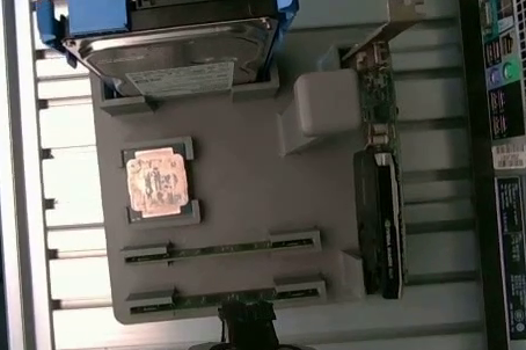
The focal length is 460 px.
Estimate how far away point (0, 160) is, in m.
0.365
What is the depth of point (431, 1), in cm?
35.6
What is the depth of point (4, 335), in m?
1.215
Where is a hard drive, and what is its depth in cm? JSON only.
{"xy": [156, 43], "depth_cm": 21.2}
